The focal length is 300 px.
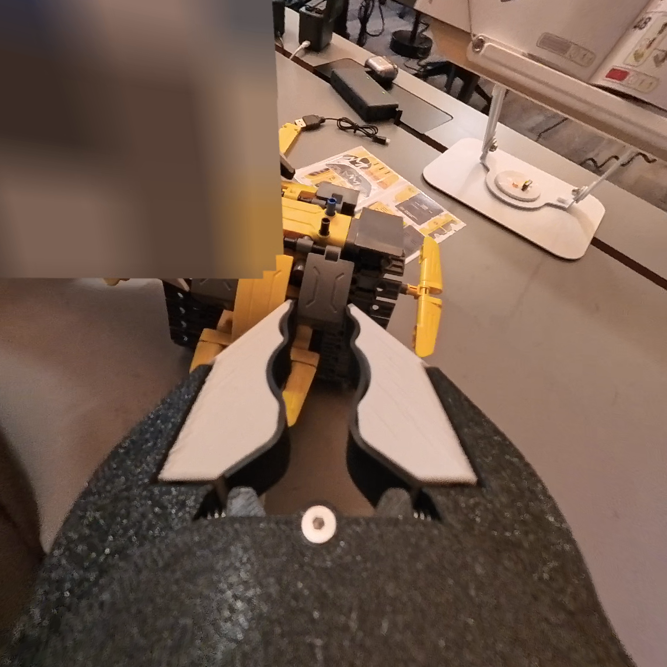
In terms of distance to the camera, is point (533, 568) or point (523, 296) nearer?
point (533, 568)

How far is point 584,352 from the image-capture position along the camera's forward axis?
0.299 m

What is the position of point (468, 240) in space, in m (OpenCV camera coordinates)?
(0.161, -0.111, 0.361)

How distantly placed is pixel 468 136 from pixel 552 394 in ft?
1.419

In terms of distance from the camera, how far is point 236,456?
66mm

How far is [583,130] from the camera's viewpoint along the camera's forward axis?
2328 mm

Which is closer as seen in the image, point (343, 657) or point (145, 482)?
point (343, 657)

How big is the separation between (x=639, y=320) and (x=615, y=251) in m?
0.110

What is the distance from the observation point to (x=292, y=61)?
0.543 m

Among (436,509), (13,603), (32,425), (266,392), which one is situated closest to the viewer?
(436,509)

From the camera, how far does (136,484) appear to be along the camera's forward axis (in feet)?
0.197

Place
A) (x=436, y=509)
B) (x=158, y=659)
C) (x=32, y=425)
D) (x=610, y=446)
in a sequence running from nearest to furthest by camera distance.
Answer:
(x=158, y=659)
(x=436, y=509)
(x=32, y=425)
(x=610, y=446)

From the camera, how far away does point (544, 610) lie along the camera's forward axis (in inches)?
1.70

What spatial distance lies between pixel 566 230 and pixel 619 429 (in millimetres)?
254

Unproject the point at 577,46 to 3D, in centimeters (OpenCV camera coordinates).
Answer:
(20.1, -23.8, 25.4)

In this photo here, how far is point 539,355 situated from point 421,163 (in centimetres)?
30.6

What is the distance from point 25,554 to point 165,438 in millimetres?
184

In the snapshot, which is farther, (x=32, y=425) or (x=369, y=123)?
(x=369, y=123)

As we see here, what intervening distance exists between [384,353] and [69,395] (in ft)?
0.787

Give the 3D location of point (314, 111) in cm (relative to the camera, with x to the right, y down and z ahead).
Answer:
(-3.2, -34.5, 46.4)

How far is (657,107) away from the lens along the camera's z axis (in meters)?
0.239

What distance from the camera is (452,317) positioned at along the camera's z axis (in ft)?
0.979

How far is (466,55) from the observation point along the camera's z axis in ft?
0.998
